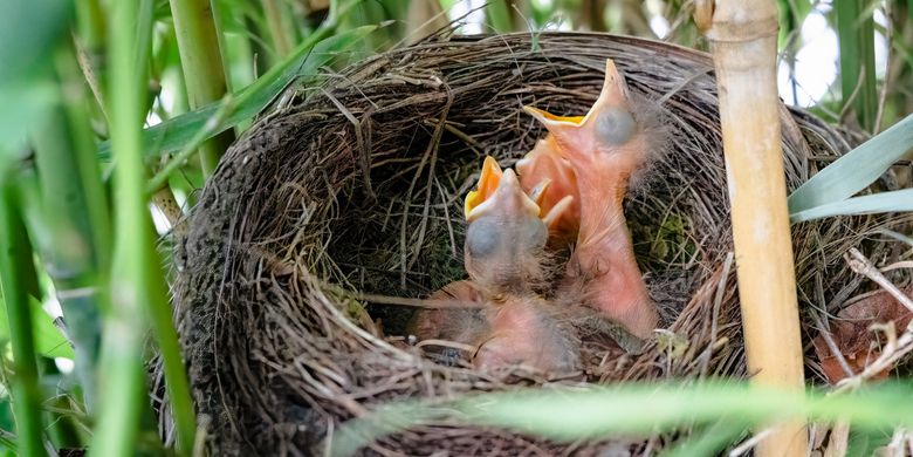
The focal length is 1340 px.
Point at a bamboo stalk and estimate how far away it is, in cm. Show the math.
Location: (73, 219)
Opposite edges: (59, 50), (90, 409)
Apparent size = sqrt((90 - 59)^2 + (409 - 50)^2) = 360 px
Real size: about 6.6 cm
Distance from the camera = focal length * real size / apparent size = 1340 * 6.6 / 360 = 24.6 cm
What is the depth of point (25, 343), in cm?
27.8
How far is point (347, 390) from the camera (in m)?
0.355
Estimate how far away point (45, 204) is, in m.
0.245
